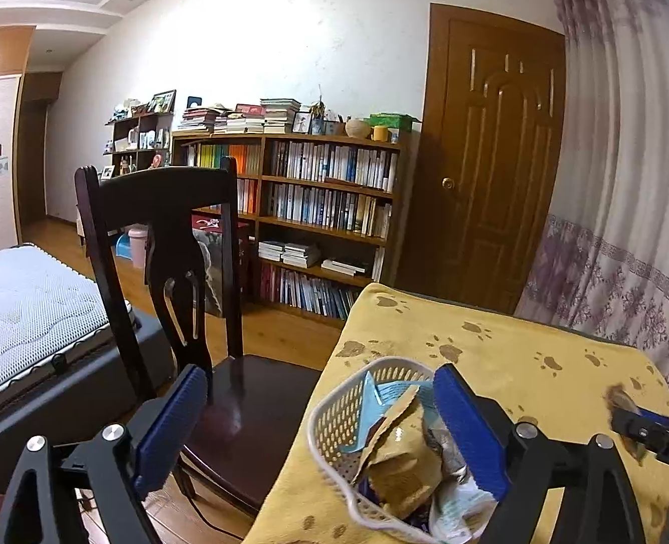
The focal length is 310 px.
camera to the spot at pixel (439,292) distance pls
1.831 m
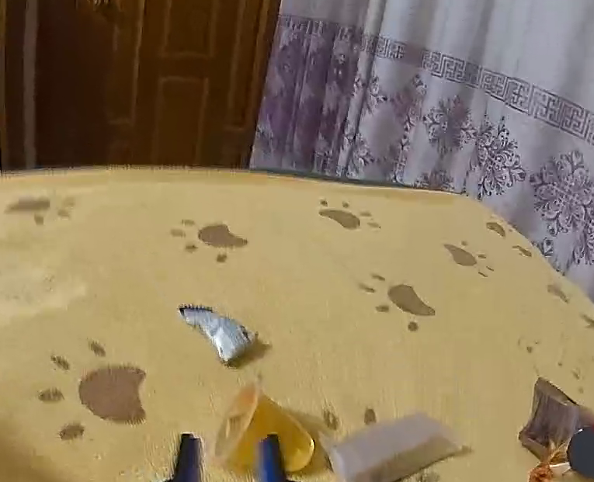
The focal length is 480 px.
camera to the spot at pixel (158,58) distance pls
1.522 m
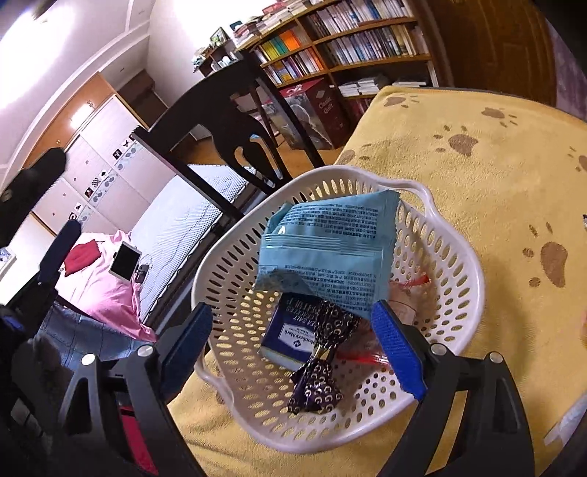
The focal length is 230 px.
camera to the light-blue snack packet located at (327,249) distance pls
0.130 m
